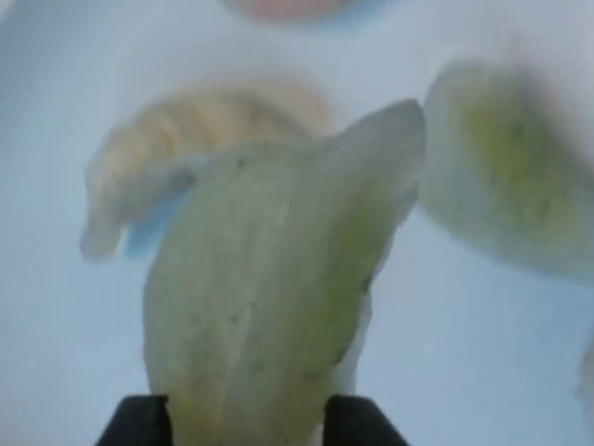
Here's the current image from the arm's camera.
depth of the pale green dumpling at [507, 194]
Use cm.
~20.0cm.
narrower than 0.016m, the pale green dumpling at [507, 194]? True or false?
False.
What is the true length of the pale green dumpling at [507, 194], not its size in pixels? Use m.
~0.052m.
